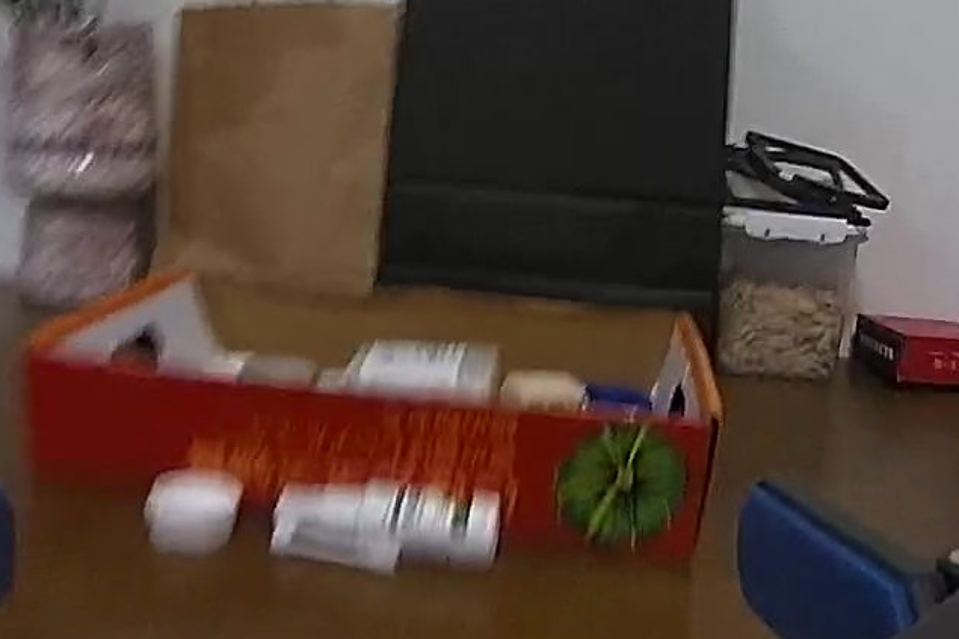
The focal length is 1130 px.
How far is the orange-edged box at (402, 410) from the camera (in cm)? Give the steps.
Physical size ≈ 32.5 cm
Edges: (26, 374), (715, 440)
Size in the image = √((715 − 26)² + (440 − 374)²) = 692 px
Distance from the camera = focal length × physical size / size in the image = 1130 × 32.5 / 692 = 53.1 cm
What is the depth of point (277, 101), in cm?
92.9
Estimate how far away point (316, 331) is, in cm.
73.8
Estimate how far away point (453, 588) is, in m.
0.455
